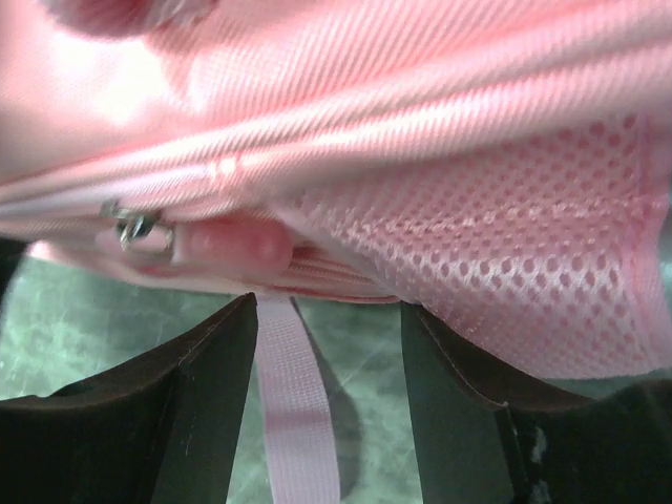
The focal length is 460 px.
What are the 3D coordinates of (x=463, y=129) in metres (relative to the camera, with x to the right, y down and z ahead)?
(0.026, -0.025, 0.092)

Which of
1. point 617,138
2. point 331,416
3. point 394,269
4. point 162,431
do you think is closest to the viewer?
point 162,431

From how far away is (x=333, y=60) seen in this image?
97mm

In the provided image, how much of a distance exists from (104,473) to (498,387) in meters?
0.060

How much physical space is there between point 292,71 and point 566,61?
5.6 cm

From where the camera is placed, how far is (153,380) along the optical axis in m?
0.079

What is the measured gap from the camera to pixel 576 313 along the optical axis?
0.111m

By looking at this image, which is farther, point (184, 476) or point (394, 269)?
point (394, 269)

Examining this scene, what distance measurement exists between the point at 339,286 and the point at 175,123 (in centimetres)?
7.2

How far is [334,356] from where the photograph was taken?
0.177 m

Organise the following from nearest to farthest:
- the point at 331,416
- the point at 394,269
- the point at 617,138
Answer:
the point at 617,138, the point at 394,269, the point at 331,416

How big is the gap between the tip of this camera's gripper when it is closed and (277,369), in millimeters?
48

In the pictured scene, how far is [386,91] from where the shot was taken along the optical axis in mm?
94

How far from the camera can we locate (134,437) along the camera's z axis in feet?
0.210

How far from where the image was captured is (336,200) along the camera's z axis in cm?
11.8

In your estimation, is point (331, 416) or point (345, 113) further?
point (331, 416)

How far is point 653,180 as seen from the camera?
0.101 meters

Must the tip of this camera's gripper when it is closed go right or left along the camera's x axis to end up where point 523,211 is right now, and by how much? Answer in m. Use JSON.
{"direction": "right", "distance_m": 0.049}

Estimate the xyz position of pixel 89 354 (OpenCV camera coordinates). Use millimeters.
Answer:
(-127, 53, 237)

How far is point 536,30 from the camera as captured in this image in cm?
8.3

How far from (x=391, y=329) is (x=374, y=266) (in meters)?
0.046

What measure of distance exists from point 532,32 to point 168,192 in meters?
0.093

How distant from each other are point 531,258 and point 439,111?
0.147 feet

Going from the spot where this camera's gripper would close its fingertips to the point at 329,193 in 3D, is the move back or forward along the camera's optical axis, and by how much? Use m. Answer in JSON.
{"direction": "back", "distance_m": 0.032}

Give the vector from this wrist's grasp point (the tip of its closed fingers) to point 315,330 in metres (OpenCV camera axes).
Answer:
(-0.005, 0.012, 0.027)

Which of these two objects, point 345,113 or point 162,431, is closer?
point 162,431

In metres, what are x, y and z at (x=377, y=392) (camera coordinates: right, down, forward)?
(0.016, 0.053, 0.173)
